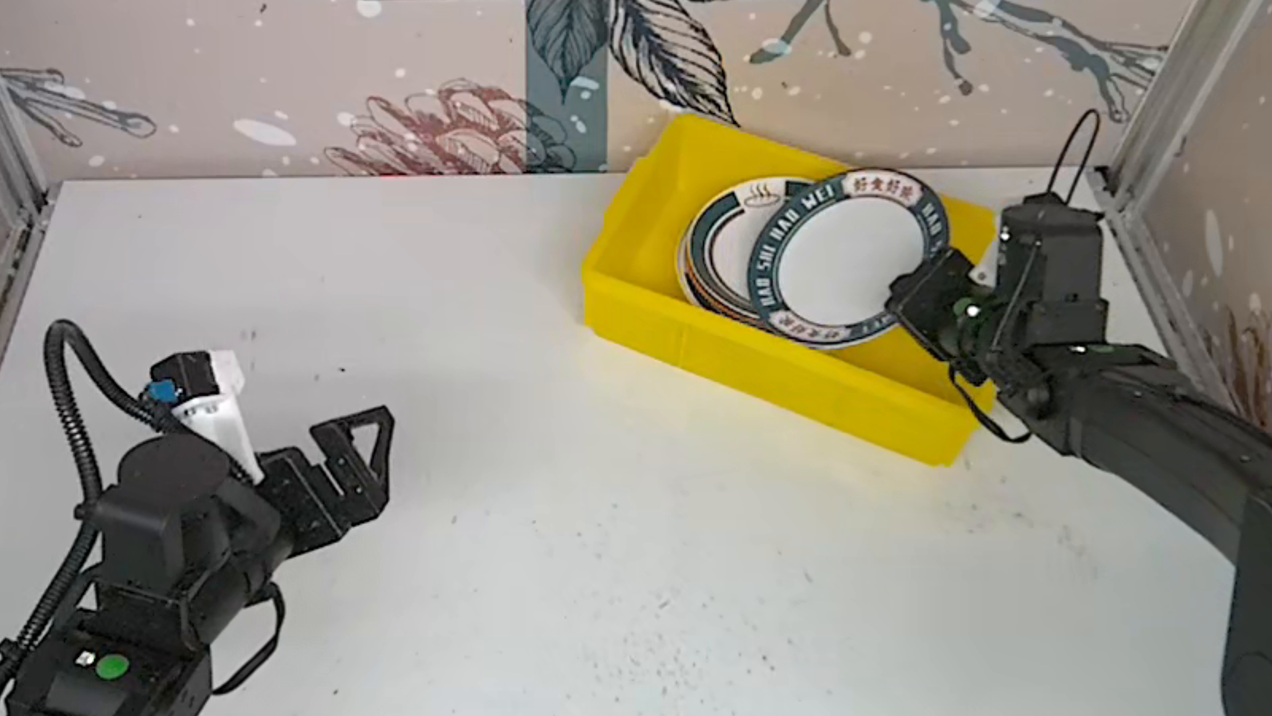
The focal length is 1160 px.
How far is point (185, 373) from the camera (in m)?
0.71
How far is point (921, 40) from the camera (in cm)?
117.2
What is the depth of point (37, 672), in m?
0.58
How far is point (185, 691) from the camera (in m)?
0.59
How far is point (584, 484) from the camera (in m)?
1.00
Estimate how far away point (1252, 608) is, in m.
0.51
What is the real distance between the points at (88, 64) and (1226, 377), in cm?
117.2
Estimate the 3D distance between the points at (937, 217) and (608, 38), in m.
0.38
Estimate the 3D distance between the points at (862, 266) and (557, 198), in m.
0.36
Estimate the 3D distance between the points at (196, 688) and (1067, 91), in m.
1.05
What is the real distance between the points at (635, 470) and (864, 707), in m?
0.26
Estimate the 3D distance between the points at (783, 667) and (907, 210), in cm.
40.1
